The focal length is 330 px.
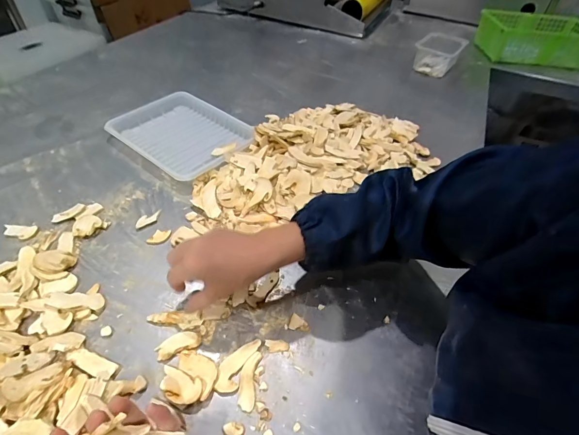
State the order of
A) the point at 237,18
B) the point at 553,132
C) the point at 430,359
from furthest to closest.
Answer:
1. the point at 553,132
2. the point at 237,18
3. the point at 430,359

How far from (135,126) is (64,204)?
23.5cm

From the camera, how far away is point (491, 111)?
67.50 inches

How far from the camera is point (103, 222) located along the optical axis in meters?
0.513

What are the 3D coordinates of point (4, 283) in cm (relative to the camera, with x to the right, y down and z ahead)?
(-36.5, 8.4, 42.7)

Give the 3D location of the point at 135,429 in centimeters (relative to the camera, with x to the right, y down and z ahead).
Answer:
(-12.2, 16.8, 26.4)

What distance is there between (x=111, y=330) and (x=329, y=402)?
0.268 meters

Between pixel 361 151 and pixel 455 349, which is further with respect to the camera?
pixel 361 151

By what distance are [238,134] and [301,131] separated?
0.461 feet

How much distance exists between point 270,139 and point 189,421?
1.536 ft

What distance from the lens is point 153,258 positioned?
480 mm

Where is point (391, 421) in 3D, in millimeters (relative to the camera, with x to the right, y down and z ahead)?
(107, 214, 349)

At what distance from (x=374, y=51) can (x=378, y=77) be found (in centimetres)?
23.6

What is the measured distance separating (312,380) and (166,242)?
28.3 centimetres

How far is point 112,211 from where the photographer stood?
54.1 centimetres

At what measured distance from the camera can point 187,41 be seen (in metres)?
1.097

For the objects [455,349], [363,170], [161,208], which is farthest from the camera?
[363,170]

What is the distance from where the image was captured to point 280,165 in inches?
22.47

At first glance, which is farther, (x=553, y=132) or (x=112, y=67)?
(x=553, y=132)

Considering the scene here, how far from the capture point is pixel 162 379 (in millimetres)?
362

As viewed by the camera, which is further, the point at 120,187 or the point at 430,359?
the point at 120,187

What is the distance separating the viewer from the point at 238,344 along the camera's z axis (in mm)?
397

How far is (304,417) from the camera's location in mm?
347
